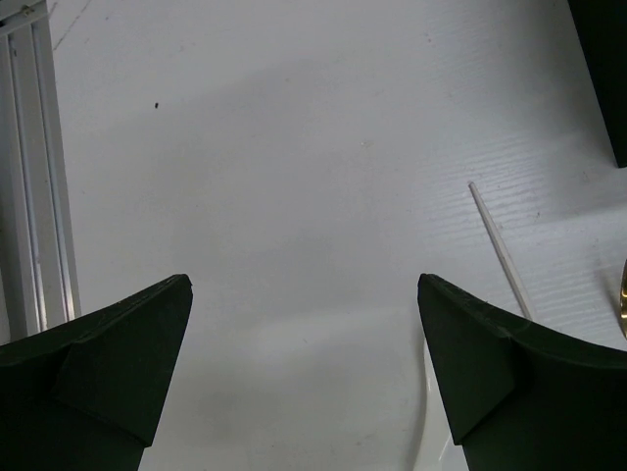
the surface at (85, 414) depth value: 3.3in.
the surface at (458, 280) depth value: 9.3in.
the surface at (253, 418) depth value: 10.2in.
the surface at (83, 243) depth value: 12.2in.
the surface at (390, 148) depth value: 10.1in.
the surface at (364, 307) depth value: 9.8in.
